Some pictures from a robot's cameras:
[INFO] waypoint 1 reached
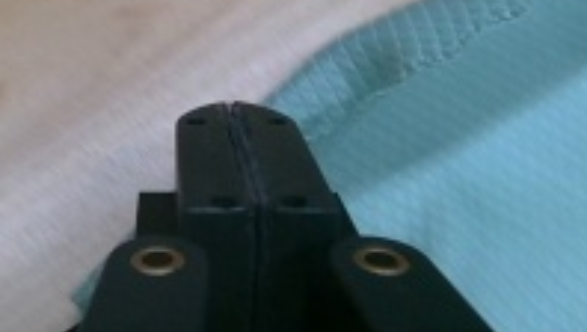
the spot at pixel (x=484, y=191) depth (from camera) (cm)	11.0
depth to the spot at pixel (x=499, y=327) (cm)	10.3
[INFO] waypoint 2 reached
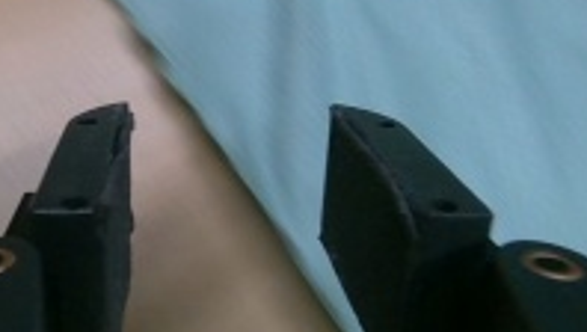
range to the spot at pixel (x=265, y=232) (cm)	13.1
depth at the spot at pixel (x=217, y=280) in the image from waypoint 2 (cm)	12.4
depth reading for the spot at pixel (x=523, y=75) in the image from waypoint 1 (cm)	12.5
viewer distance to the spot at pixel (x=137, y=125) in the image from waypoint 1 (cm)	12.4
